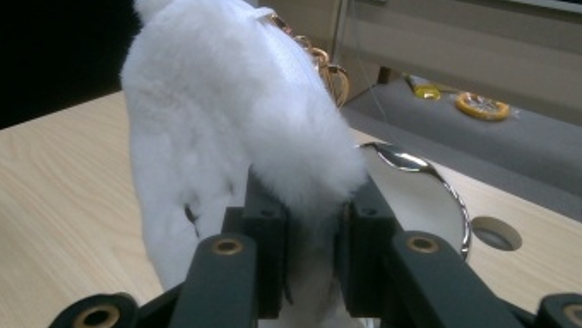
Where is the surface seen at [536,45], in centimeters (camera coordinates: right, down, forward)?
(85.0, -41.3, 133.2)

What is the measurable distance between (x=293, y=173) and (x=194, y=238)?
0.059 meters

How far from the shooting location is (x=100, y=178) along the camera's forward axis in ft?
1.329

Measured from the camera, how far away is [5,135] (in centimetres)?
44.7

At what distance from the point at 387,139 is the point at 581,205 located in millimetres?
801

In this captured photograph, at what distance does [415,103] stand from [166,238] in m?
2.216

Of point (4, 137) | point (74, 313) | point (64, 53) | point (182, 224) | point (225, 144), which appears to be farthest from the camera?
point (64, 53)

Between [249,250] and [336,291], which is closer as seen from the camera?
[249,250]

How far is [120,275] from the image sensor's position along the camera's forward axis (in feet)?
1.009

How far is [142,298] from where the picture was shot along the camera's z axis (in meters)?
0.293

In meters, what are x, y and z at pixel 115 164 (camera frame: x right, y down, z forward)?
(-0.208, 0.001, 0.429)

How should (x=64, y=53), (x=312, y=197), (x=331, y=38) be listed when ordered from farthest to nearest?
(x=331, y=38) > (x=64, y=53) > (x=312, y=197)

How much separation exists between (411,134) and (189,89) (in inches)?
74.33

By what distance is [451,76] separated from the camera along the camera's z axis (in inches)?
61.26

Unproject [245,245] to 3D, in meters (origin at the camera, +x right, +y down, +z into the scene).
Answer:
(-0.009, 0.016, 0.071)

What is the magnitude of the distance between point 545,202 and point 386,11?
1013 millimetres

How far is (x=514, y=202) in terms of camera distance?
45.4 cm

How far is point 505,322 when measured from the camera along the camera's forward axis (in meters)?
0.054

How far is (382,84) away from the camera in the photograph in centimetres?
235.3

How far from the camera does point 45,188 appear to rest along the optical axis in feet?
1.251

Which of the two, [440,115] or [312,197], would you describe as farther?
[440,115]

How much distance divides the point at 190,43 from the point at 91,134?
434 mm

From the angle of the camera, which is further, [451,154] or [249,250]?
[451,154]
